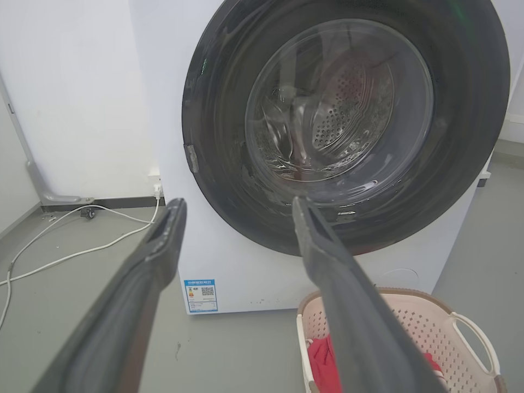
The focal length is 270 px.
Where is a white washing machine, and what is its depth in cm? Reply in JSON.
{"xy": [328, 100], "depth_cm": 47.0}
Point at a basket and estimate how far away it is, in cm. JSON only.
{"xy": [428, 318], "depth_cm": 53.4}
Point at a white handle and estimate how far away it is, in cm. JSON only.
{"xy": [494, 371], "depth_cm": 38.4}
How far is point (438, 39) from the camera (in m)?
0.365
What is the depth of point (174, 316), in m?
0.704
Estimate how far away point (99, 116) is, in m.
1.017
